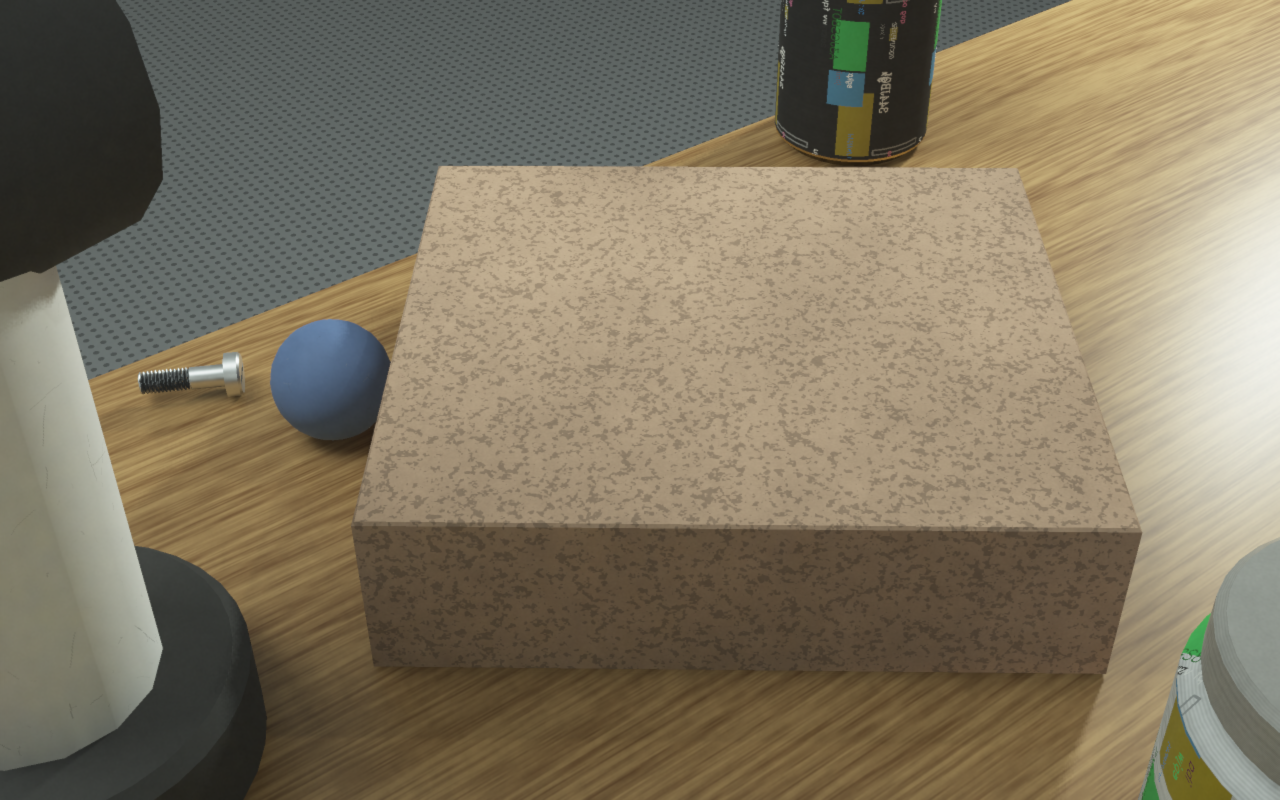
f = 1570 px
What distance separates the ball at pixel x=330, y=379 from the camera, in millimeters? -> 497
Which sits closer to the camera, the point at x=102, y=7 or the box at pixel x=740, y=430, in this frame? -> point at x=102, y=7
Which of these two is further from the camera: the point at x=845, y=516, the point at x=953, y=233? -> point at x=953, y=233
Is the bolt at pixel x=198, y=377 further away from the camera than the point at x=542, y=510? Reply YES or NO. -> YES
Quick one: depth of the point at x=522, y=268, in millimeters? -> 504
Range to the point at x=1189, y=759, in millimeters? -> 295
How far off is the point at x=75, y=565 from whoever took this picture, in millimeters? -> 351
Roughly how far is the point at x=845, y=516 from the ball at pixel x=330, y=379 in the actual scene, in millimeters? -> 179
